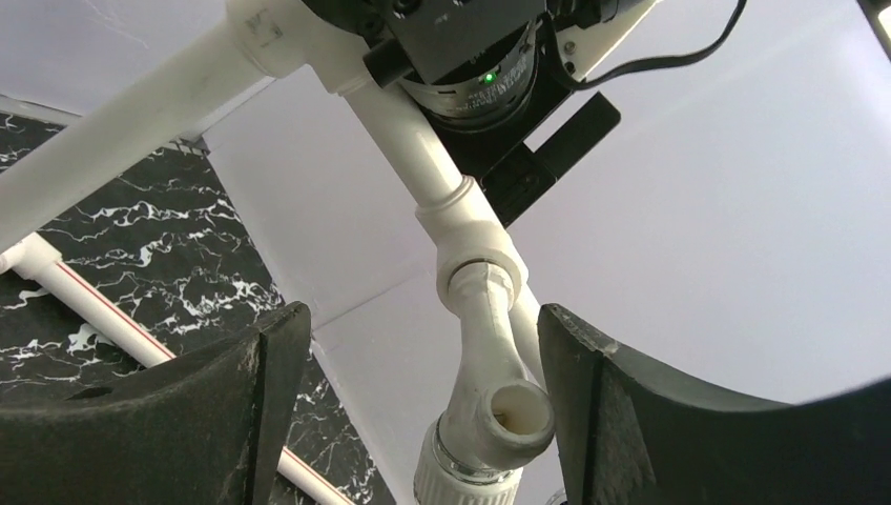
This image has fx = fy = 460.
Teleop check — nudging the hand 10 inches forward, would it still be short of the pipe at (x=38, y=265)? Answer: no
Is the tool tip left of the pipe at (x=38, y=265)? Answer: no
